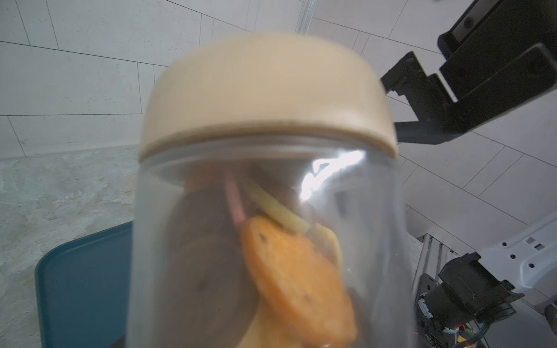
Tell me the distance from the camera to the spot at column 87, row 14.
0.380 m.
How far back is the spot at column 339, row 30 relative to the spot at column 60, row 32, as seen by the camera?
0.307 m.
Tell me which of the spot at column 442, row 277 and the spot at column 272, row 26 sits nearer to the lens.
The spot at column 442, row 277.
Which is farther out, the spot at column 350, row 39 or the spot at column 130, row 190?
The spot at column 350, row 39.
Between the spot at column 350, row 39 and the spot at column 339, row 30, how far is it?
0.052 m.
